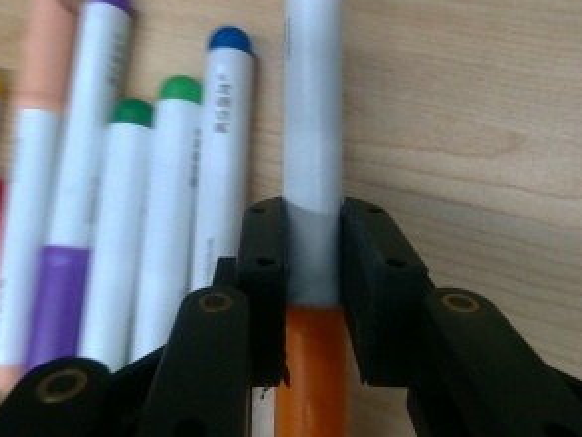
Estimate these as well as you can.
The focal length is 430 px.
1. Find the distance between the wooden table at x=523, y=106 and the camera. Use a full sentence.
In this image, the depth of the wooden table at x=523, y=106 is roughly 12.7 centimeters.
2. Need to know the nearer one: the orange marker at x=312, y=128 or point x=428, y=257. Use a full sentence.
Depth-wise, of the orange marker at x=312, y=128 and point x=428, y=257, the nearer is the orange marker at x=312, y=128.
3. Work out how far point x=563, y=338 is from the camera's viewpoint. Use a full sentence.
The estimated depth of point x=563, y=338 from the camera is 11.8 centimeters.
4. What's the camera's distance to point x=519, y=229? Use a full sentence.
The range from the camera to point x=519, y=229 is 12.3 centimeters.
